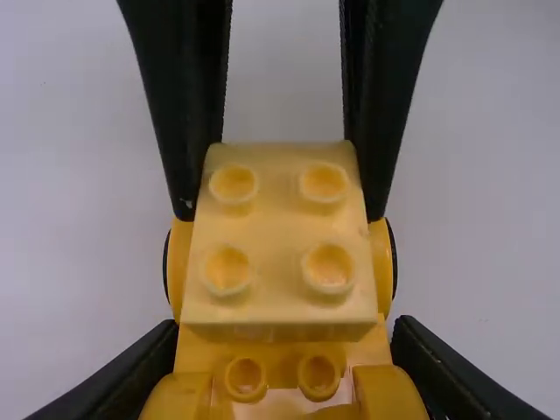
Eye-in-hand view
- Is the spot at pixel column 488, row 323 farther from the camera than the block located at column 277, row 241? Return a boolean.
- true
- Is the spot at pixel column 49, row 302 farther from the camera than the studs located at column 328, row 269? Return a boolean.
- true
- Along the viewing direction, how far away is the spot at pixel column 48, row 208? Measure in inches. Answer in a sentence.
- The distance between the lens and the spot at pixel column 48, row 208 is 5.1 in.
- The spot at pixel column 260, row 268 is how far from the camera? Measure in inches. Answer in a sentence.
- The estimated depth of the spot at pixel column 260, row 268 from the camera is 2.5 in.
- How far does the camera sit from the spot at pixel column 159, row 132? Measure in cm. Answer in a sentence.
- The camera sees the spot at pixel column 159, row 132 at a depth of 6.4 cm.
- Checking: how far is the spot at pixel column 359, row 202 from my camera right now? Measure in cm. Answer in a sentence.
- The camera sees the spot at pixel column 359, row 202 at a depth of 7.3 cm.
